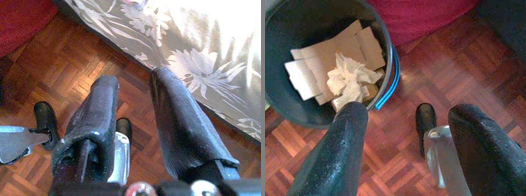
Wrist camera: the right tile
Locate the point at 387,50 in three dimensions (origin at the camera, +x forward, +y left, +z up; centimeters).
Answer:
(36.6, 1.7, 9.4)

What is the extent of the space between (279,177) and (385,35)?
2.194 ft

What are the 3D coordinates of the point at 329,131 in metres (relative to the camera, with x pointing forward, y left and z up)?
(0.070, 0.026, -0.013)

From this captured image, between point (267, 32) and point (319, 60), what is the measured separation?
5.58 inches

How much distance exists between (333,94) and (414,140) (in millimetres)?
322

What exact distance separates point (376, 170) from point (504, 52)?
621 mm

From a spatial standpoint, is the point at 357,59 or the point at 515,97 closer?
the point at 357,59

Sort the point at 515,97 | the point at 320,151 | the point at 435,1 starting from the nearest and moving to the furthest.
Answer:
the point at 320,151 → the point at 435,1 → the point at 515,97

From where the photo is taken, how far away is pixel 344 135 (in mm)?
67

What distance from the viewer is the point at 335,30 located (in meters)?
0.495

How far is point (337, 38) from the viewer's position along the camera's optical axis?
0.506 metres

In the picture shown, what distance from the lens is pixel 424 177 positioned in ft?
2.114

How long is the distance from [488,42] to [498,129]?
67.1 cm

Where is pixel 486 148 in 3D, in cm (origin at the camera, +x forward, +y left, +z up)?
(6.5, -3.3, -1.8)

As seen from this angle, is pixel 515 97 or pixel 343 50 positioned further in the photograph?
pixel 515 97

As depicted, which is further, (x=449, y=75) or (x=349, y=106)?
(x=449, y=75)

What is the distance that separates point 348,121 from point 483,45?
68.3cm

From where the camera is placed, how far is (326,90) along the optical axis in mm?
515

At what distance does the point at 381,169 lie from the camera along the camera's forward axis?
0.653 meters

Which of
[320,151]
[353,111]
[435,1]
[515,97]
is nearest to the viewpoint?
[320,151]

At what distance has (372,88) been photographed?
1.631 ft

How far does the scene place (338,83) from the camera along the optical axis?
0.506 m

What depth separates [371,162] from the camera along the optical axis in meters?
0.655
